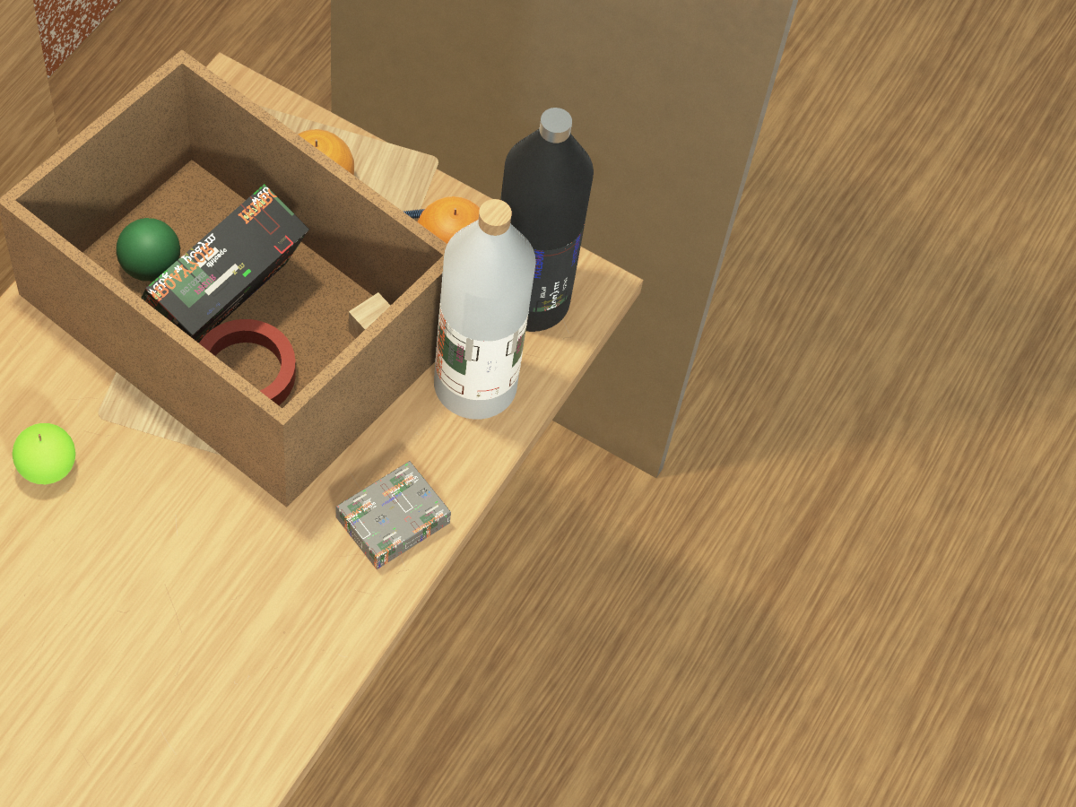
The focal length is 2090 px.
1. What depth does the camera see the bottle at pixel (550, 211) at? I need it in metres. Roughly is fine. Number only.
2.0
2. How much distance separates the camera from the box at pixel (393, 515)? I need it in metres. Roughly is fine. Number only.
2.1
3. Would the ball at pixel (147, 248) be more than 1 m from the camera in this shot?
Yes.
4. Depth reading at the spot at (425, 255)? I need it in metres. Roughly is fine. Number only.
2.1
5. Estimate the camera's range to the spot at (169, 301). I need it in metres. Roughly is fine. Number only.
2.1
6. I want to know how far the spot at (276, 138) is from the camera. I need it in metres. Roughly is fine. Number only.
2.1
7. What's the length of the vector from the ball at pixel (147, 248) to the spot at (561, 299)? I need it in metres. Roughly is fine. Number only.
0.4
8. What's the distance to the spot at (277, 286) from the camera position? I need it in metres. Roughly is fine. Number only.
2.2
